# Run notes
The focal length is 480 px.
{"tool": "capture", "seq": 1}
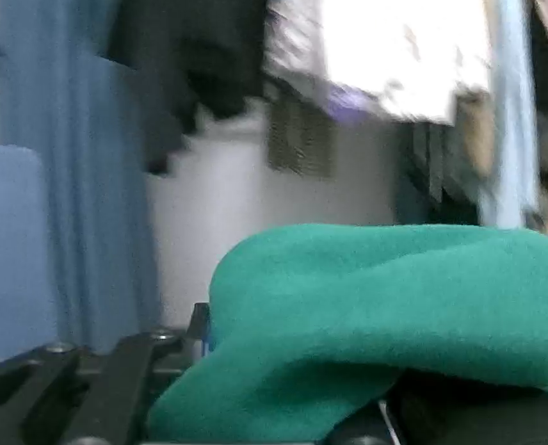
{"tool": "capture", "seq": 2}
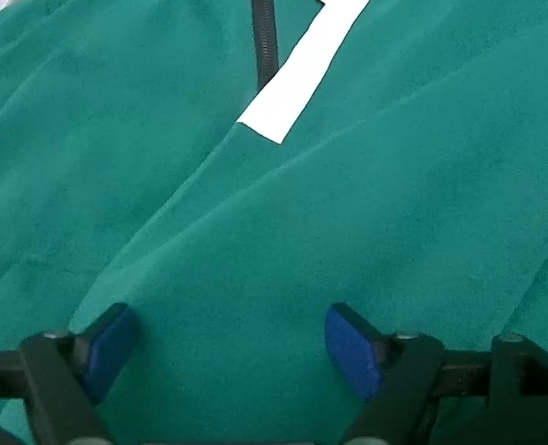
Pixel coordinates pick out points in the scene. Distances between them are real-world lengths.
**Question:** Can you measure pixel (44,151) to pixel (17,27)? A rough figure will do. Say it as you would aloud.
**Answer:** Twenty-nine centimetres

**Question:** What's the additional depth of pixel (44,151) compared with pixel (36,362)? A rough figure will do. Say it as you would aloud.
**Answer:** Twenty-one centimetres

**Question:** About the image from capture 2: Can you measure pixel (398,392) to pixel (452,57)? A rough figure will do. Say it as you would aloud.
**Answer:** Twenty-one centimetres

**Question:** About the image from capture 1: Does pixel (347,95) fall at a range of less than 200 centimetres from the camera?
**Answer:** Yes

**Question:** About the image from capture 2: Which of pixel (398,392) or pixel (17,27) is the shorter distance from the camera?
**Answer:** Pixel (398,392)

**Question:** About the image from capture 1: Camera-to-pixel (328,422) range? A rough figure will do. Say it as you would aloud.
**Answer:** Seven centimetres

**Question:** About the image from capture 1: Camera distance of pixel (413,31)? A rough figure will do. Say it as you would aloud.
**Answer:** One hundred eight centimetres

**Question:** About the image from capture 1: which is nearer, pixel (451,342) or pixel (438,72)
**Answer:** Pixel (451,342)

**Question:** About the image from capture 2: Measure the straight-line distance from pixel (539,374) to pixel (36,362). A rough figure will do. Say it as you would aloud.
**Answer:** Ten centimetres

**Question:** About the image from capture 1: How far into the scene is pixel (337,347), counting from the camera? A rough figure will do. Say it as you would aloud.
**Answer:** Seven centimetres

